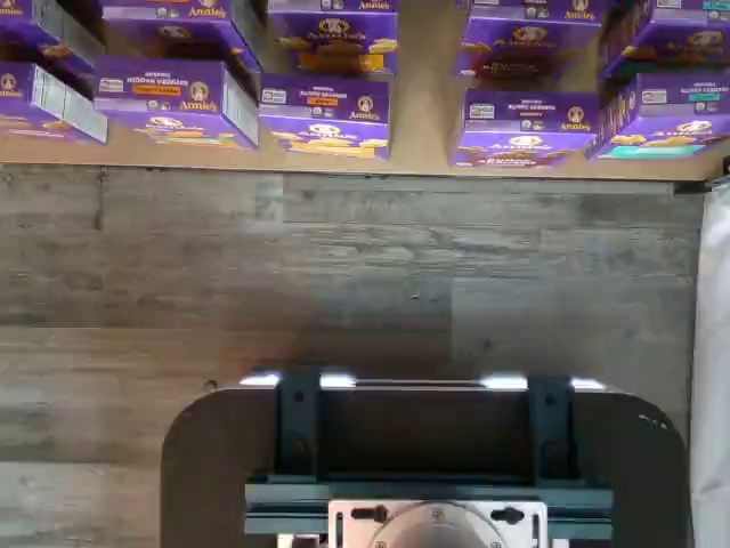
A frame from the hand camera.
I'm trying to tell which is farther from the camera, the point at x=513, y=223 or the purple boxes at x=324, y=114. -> The point at x=513, y=223
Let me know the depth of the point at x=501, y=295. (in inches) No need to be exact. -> 39 inches
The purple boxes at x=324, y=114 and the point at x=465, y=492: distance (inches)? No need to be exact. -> 16 inches
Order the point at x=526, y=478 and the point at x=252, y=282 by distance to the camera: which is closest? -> The point at x=526, y=478
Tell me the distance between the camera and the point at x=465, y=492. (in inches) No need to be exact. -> 24 inches
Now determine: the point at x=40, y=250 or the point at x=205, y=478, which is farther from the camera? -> The point at x=40, y=250
